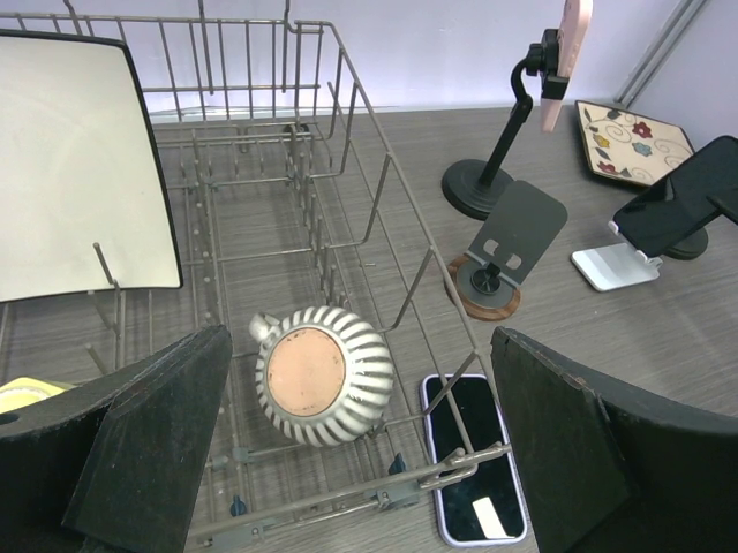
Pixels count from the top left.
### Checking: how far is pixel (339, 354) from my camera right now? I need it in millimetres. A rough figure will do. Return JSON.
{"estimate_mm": 301}

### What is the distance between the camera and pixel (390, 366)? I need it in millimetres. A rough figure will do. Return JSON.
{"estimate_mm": 326}

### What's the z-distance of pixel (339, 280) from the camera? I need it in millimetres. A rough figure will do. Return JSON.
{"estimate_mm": 506}

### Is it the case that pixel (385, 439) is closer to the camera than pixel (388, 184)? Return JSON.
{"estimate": true}

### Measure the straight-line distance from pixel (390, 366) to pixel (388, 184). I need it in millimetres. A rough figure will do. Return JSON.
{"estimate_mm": 345}

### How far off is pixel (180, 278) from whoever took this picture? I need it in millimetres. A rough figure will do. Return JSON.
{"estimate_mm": 410}

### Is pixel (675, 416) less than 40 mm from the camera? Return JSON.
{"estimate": false}

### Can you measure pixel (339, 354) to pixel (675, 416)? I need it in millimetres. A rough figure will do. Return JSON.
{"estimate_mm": 242}

